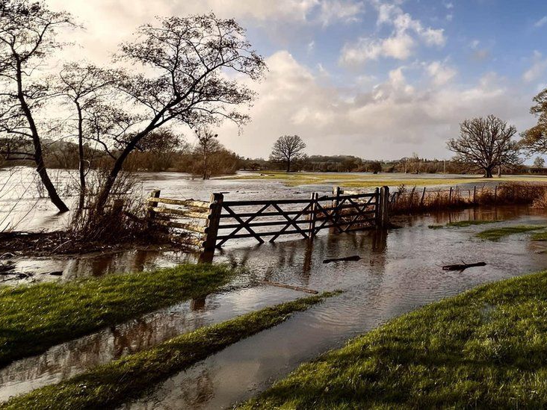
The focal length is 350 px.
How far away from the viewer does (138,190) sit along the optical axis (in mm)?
14954

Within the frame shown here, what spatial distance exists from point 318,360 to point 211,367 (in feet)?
4.43

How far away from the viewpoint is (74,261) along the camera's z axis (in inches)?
409

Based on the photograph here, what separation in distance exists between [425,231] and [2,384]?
17.2 m

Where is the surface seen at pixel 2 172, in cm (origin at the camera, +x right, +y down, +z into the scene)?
(-540, -66, 739)

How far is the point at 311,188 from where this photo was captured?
160 ft

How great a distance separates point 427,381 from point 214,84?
1733cm

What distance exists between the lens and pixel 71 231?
41.1 feet

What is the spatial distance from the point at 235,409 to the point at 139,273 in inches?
231

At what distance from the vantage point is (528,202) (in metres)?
32.5

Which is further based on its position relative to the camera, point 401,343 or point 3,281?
point 3,281

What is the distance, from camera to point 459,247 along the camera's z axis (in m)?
13.3

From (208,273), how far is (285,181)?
56.0 metres

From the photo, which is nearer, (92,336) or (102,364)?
(102,364)

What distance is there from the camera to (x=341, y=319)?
6.11 meters

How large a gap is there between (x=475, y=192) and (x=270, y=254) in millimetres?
26634

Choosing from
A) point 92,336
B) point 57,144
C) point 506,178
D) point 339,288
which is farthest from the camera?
point 506,178

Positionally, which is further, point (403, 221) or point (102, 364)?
point (403, 221)

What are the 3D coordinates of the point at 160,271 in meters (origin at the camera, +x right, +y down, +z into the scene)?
(-2.77, 1.65, 8.85)

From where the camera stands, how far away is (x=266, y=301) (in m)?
7.17

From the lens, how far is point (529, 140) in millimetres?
35621

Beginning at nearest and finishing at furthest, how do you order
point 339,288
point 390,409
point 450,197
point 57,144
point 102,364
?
point 390,409, point 102,364, point 339,288, point 57,144, point 450,197

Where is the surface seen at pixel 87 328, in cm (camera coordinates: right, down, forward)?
(-286, 190, 560)
